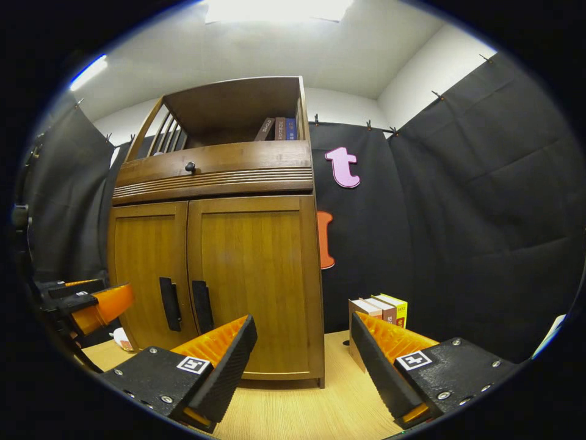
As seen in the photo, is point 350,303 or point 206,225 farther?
point 350,303

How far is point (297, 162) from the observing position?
17.60 inches

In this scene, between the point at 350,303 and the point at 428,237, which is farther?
the point at 428,237

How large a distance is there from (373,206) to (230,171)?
31.75 inches

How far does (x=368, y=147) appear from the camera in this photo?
1.092 metres

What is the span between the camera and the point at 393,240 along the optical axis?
3.118ft

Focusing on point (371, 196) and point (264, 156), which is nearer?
point (264, 156)

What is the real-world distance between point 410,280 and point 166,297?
110.1cm

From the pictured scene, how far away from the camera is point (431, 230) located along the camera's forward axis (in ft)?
2.761

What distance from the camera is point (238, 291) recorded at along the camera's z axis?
0.379 meters

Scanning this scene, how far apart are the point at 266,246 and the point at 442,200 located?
925 mm

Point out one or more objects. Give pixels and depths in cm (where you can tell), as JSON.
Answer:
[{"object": "wooden tabletop", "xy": [299, 409]}, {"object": "cabinet", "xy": [213, 177], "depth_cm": 43.4}]

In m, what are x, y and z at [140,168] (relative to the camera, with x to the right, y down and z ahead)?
(-0.458, -0.175, 0.433)

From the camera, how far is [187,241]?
403 mm

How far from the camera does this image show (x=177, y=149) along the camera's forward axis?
2.799ft

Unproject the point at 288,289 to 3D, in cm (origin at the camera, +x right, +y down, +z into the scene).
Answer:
(-1.0, 16.3, 37.9)

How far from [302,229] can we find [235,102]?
72.3 centimetres

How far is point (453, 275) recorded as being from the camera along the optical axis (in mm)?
677
